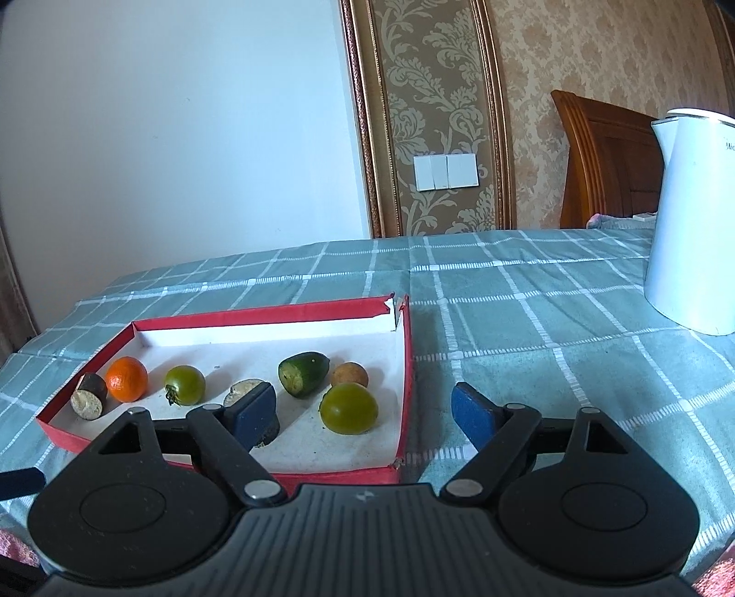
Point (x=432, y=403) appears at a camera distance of 23.1 cm.
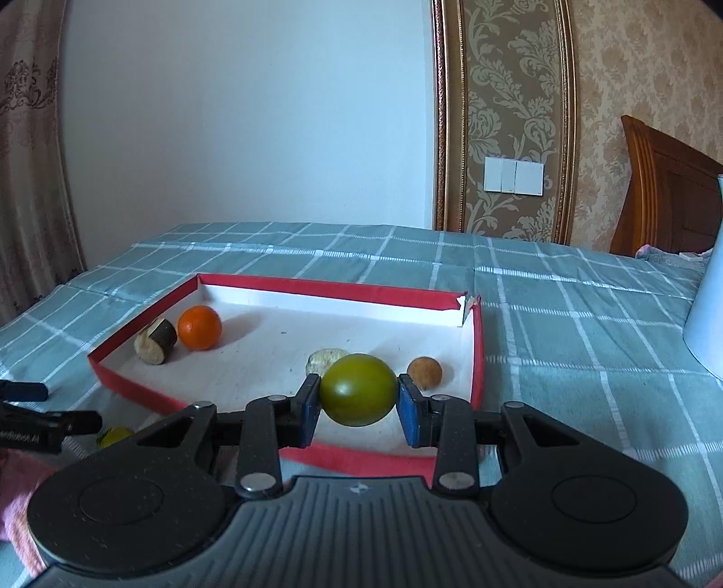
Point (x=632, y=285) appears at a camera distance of 40.2 cm.
